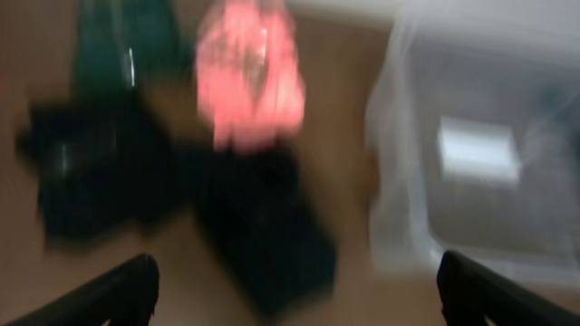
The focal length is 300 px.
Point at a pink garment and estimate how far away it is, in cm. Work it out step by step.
Location: (250, 86)
Endpoints: (197, 78), (299, 72)
Size in pixels = sqrt((299 - 197)^2 + (78 - 72)^2) = 102 px
Physical size ≈ 13.0 cm
Depth = focal length * physical size / size in pixels = 300 * 13.0 / 102 = 38.2 cm
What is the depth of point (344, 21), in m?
0.501
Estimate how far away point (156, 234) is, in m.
0.313
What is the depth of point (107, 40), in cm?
35.6
